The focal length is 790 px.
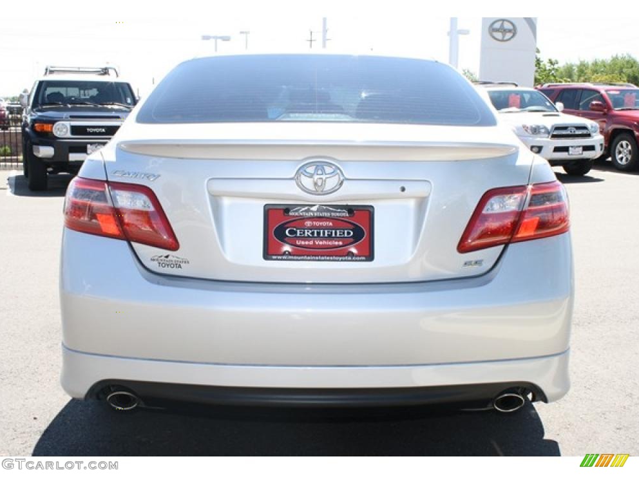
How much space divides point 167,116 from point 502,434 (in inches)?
79.1

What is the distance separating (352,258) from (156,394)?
2.74 ft

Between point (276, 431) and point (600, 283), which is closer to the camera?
point (276, 431)

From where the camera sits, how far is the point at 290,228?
106 inches

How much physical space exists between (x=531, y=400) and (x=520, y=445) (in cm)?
56

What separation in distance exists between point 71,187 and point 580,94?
1749 cm

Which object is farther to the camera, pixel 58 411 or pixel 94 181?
pixel 58 411

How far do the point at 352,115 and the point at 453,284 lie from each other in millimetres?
870

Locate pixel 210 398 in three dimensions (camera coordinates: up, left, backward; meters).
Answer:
(-0.55, 0.37, -2.71)

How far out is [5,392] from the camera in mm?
3968

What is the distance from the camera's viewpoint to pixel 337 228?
2.71 m

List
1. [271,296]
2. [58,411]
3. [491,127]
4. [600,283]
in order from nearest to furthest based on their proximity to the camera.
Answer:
[271,296] → [491,127] → [58,411] → [600,283]

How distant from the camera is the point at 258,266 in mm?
2709

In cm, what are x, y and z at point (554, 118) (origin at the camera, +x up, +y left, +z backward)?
(242, -467, -1577)

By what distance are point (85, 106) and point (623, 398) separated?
11.1 metres

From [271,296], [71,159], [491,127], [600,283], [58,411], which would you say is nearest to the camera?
[271,296]

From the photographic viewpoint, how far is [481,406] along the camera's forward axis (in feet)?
9.43

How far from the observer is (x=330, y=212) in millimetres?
2717

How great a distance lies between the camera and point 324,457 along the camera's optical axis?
3288 millimetres

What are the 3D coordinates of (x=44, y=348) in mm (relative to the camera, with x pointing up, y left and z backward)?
(-642, 1620, -4657)

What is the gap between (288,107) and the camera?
3275 millimetres

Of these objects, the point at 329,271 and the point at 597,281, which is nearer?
the point at 329,271

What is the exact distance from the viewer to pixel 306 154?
8.92 feet
